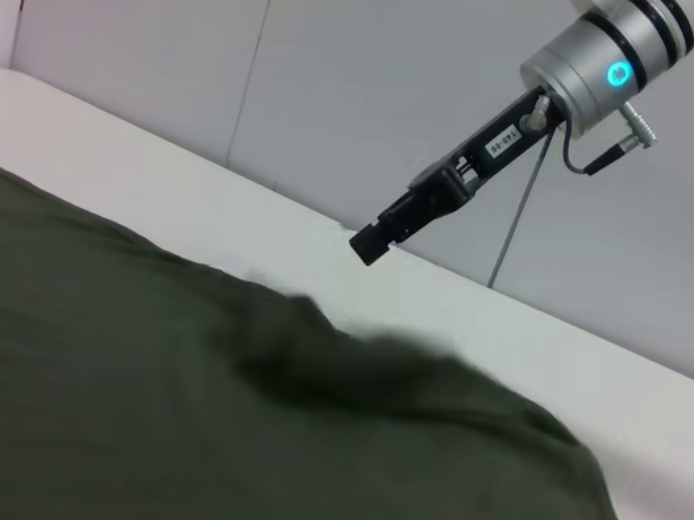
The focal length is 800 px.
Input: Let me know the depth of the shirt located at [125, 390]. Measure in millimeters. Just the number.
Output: 472
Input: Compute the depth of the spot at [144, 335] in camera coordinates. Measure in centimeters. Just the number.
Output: 54.2
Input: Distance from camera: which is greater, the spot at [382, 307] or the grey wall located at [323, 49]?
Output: grey wall located at [323, 49]
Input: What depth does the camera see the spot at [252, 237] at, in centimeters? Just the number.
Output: 80.7
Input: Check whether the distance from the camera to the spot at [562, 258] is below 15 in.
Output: No.
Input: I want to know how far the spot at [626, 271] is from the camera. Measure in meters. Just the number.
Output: 0.835
